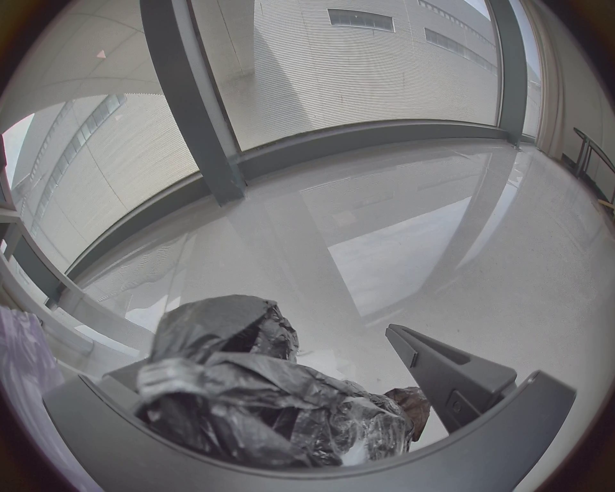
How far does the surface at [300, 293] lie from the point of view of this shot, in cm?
roughly 16.3 cm
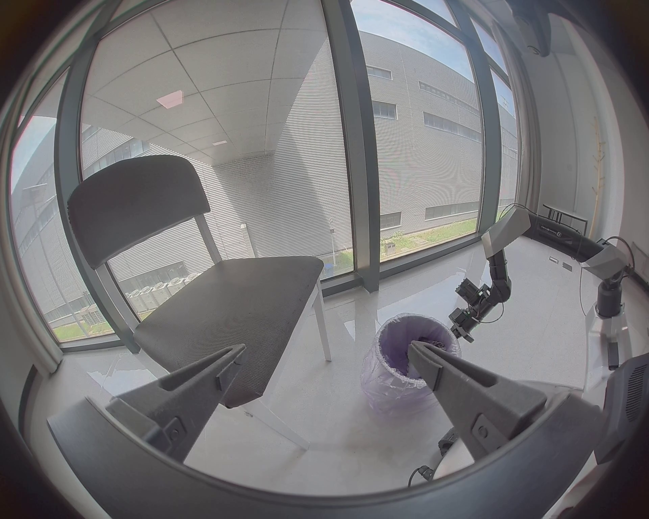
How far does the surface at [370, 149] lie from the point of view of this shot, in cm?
roughly 66.0 cm
